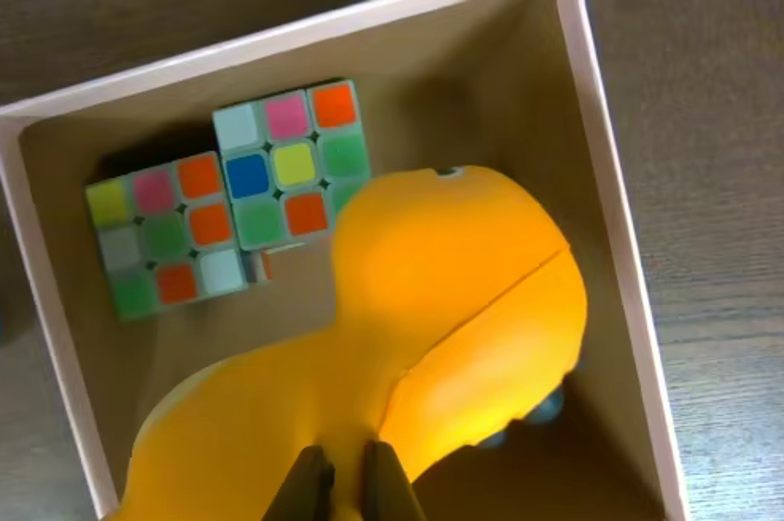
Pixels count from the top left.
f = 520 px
Which direction, left or right, in the image should the yellow duck toy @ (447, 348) be carried to place it onto the colourful puzzle cube @ (291, 134)? Answer: Left.
Reading the picture as a north-up map, is the yellow duck toy further north than the colourful puzzle cube @ (291, 134)? Answer: No.
Suppose the yellow duck toy stays put and the colourful puzzle cube @ (291, 134) gets nudged toward it. Seen from the camera, does the colourful puzzle cube @ (291, 134) slide right or left? Answer: Right.
